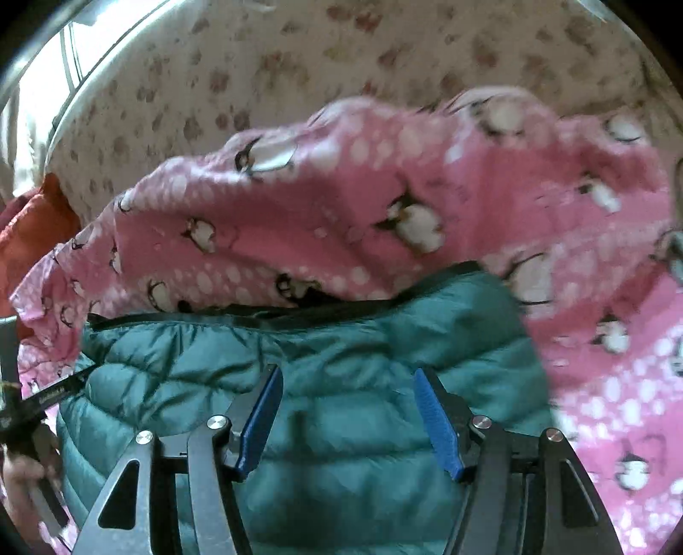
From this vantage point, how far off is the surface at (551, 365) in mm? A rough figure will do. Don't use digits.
One hundred sixty millimetres
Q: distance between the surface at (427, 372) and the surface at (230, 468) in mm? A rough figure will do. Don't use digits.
Eighty-five millimetres
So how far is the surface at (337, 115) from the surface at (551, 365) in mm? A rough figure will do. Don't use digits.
Two hundred forty-six millimetres
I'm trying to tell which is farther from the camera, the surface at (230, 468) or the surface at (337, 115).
The surface at (337, 115)
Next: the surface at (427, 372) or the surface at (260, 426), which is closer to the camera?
The surface at (260, 426)
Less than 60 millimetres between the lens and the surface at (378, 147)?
No
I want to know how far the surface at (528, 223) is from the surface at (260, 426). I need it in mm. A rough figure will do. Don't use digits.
Two hundred eight millimetres
